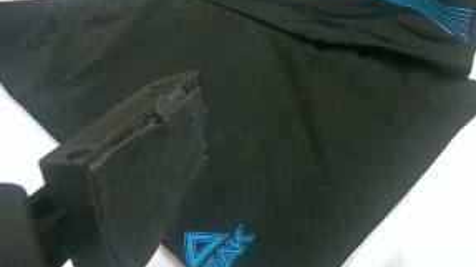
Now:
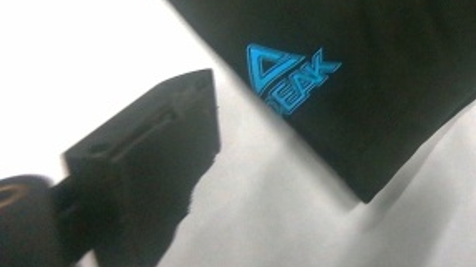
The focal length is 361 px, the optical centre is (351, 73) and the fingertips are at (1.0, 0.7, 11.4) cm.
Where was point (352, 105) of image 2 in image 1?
out of view
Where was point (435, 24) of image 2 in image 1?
[326, 187]
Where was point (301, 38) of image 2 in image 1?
[225, 220]
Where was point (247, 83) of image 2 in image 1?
[185, 264]
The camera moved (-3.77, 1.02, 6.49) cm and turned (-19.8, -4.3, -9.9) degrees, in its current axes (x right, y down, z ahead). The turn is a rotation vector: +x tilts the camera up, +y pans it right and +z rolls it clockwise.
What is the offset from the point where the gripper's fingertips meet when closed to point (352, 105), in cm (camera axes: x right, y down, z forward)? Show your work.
In image 1: out of view, so can't triangulate
Estimated depth ≈ 12.8 cm
Right of the camera = (x − centre x) × depth ÷ focal length = (352 − 351) × 12.8 ÷ 361 = 0.0 cm
Down from the camera = (y − centre y) × depth ÷ focal length = (105 − 73) × 12.8 ÷ 361 = 1.1 cm
From the fingertips = (right, down, depth) − fingertips = (0.0, 1.1, 12.8) − (1.0, 0.7, 11.4) = (-1.0, 0.4, 1.4) cm
Is that point where the fingertips would close? maybe
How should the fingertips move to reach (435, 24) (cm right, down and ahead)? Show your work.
In image 1: (326, 187)
Lens distortion: small
Without the rotation = (326, 187) rotated by (19.8, 4.3, 9.9) degrees = (346, 56)
Disparity in x = 346 − 435 = -89 px
Pixels from centre = 346 − 351 = -5 px
Depth = (focal length × move right − pixels from centre × move ahead) ÷ disparity = (361 × (-3.77) − (-5) × 6.49) ÷ (-89) = (-1360.97 − (-32.45)) ÷ (-89) = -1328.52 ÷ (-89) = 14.9 cm
Right of the camera = (x − centre x) × depth ÷ focal length = (435 − 351) × 14.9 ÷ 361 = 3.5 cm
Down from the camera = (y − centre y) × depth ÷ focal length = (24 − 73) × 14.9 ÷ 361 = -2.0 cm
From the fingertips = (right, down, depth) − fingertips = (3.5, -2.0, 14.9) − (1.0, 0.7, 11.4) = (2.5, -2.7, 3.5) cm
Is that point where the fingertips would close? no
